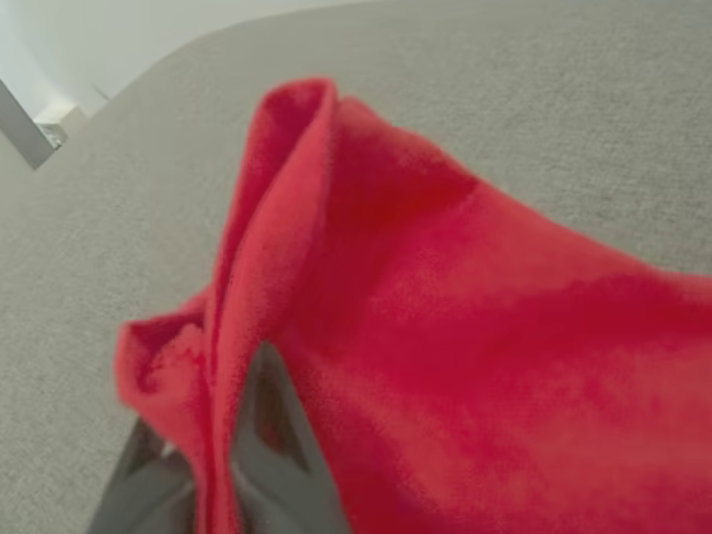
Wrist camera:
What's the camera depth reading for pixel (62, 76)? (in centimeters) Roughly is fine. about 93 centimetres
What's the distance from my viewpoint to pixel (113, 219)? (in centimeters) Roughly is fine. about 39 centimetres
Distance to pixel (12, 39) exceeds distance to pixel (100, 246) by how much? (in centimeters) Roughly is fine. about 57 centimetres
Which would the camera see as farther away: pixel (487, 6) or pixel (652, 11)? pixel (487, 6)
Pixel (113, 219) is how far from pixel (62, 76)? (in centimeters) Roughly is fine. about 64 centimetres
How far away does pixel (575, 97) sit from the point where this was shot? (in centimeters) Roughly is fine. about 27 centimetres
